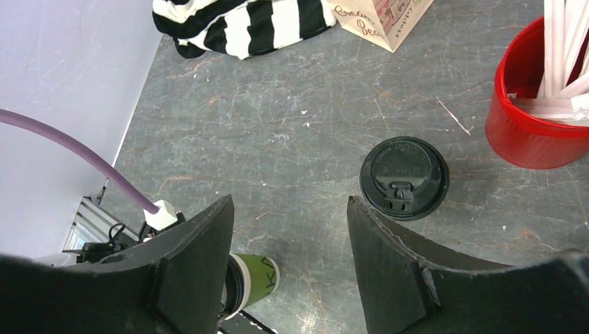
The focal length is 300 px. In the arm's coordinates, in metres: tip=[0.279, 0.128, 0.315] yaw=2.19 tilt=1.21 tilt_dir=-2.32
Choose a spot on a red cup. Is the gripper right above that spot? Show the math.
Red cup: pixel (538, 144)
Spot straight below the gripper: (398, 231)
Error right in the picture ≈ 0.146 m
Error up in the picture ≈ 0.067 m
Picture right, in the arm's axes = (cos(yaw), sin(yaw)) = (cos(2.19), sin(2.19)) = (-0.580, 0.814)
Picture up, in the arm's axes = (-sin(yaw), cos(yaw)) = (-0.814, -0.580)
Move = error right × picture right + error up × picture up = 0.146 × (-0.580, 0.814) + 0.067 × (-0.814, -0.580) = (-0.139, 0.080) m
Goal = tip + move = (0.279, 0.128) + (-0.139, 0.080) = (0.140, 0.208) m
Distance to move = √((-0.139)² + 0.080²) = 0.160 m
Lined up (within 0.02 m)? 0.160 ≥ 0.02, so no
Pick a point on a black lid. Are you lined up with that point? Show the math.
Black lid: pixel (403, 173)
Spot straight below the gripper: (398, 231)
Error right in the picture ≈ 0.030 m
Error up in the picture ≈ 0.052 m
Picture right, in the arm's axes = (cos(yaw), sin(yaw)) = (cos(2.19), sin(2.19)) = (-0.580, 0.814)
Picture up, in the arm's axes = (-sin(yaw), cos(yaw)) = (-0.814, -0.580)
Move = error right × picture right + error up × picture up = 0.030 × (-0.580, 0.814) + 0.052 × (-0.814, -0.580) = (-0.060, -0.006) m
Goal = tip + move = (0.279, 0.128) + (-0.060, -0.006) = (0.219, 0.122) m
Distance to move = √((-0.060)² + (-0.006)²) = 0.060 m
Lined up (within 0.02 m)? 0.060 ≥ 0.02, so no
